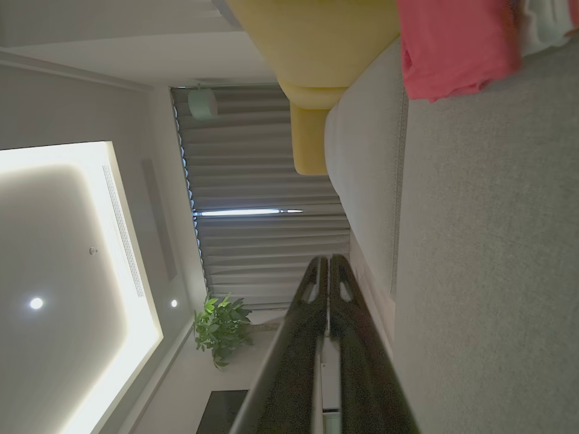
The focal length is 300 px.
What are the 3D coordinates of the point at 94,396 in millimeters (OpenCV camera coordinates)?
(-1765, 1634, 2723)

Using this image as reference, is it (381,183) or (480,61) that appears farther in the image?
(381,183)

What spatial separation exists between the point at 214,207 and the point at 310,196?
1.249 metres

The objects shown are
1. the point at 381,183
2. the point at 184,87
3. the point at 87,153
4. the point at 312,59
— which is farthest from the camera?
the point at 184,87

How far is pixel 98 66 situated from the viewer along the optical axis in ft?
7.800

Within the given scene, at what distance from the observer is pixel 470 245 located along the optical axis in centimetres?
19.3

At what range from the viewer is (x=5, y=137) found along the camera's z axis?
2018mm

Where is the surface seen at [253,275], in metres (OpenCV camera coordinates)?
(-0.501, 0.833, 4.230)

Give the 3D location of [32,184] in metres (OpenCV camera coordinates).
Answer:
(-1.864, -0.235, 2.356)

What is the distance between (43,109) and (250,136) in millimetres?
1903

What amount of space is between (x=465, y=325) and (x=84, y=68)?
118.23 inches

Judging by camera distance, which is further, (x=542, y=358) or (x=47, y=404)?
(x=47, y=404)

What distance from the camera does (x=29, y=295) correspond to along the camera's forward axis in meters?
2.251

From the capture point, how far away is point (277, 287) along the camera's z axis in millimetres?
4251

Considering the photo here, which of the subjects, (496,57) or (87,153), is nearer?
(496,57)

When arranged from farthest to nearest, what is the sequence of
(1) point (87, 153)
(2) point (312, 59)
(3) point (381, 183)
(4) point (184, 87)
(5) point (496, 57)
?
1. (4) point (184, 87)
2. (1) point (87, 153)
3. (2) point (312, 59)
4. (3) point (381, 183)
5. (5) point (496, 57)

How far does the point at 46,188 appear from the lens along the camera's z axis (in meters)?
2.473

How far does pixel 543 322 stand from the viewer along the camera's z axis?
0.419 feet

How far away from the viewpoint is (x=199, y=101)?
3.116 metres

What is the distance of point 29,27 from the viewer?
1730 millimetres

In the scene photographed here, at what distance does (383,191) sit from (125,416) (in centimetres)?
343.6

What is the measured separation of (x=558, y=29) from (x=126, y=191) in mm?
3575

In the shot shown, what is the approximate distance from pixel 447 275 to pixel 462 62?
153mm
